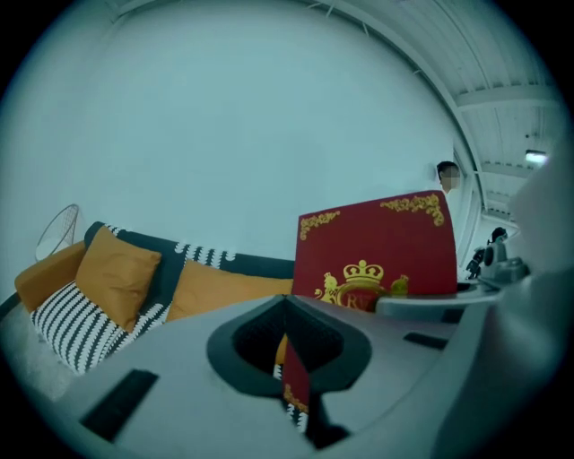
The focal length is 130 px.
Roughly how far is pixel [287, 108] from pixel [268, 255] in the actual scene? 74.4 cm
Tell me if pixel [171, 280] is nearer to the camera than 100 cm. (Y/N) Y
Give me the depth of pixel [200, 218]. 57.4 cm
